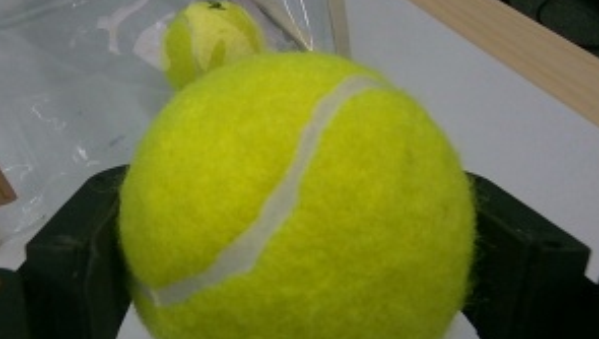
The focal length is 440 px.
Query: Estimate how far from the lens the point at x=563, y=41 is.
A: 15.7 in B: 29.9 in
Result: A
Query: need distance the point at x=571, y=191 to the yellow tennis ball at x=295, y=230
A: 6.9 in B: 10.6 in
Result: B
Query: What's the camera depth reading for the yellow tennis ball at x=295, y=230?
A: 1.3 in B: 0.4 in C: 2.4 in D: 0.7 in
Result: C
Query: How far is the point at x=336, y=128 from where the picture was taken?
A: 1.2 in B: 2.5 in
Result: B
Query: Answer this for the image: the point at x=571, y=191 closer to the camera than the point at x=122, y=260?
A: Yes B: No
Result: B
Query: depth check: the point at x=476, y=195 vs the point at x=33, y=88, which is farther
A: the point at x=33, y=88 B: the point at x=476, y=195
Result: A
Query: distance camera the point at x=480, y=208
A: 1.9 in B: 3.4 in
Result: B
